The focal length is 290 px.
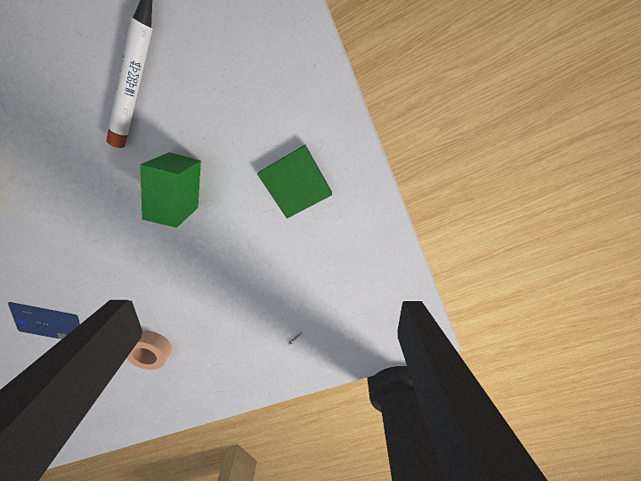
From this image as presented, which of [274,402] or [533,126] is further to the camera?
[533,126]

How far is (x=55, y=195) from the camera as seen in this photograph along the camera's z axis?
0.293 metres

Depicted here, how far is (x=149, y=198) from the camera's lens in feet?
0.791

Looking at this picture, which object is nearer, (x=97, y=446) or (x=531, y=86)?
(x=97, y=446)

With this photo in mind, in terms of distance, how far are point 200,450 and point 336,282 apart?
2.269 meters

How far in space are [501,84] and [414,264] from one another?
0.855m

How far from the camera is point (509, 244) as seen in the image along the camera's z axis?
111.6cm

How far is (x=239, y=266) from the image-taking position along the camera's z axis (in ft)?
1.079

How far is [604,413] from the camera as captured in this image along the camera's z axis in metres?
1.610

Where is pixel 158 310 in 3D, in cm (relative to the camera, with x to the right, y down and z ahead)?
(-20.7, 8.9, 36.5)

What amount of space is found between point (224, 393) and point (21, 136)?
0.400 meters

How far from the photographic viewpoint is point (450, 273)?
118.8 cm

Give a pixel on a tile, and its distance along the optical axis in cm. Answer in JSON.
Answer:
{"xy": [295, 182], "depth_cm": 26.9}

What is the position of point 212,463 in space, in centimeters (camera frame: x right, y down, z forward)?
(-76.7, 158.1, 202.1)

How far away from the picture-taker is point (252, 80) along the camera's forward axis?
0.238m

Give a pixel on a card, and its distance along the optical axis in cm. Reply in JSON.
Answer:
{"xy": [43, 321], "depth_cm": 37.9}

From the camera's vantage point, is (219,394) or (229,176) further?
(219,394)

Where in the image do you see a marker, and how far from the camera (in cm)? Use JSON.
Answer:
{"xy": [130, 74], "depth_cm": 22.7}

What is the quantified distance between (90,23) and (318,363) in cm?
42.8

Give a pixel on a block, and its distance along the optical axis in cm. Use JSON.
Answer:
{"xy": [169, 189], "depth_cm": 23.7}

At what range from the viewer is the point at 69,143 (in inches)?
10.55
